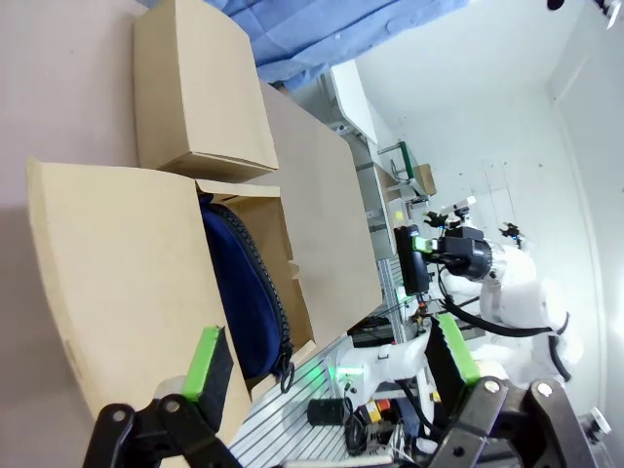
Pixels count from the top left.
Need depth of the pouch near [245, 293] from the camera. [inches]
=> about 14.6 inches
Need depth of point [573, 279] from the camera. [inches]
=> about 111.6 inches
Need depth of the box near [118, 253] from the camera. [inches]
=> about 8.7 inches
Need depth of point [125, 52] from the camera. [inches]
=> about 14.6 inches
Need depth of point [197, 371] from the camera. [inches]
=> about 4.1 inches
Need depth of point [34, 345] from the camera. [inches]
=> about 8.9 inches
